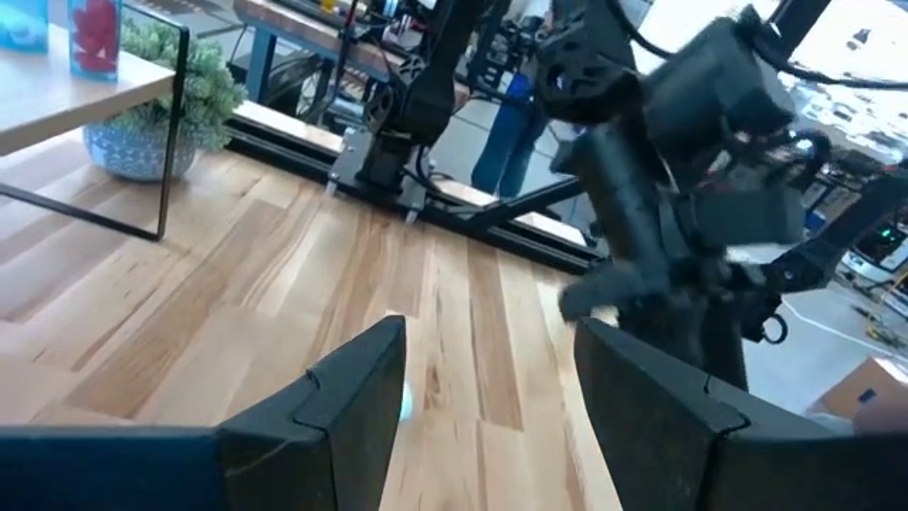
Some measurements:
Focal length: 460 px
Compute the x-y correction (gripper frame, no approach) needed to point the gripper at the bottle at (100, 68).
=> left: 220 mm; up: 69 mm
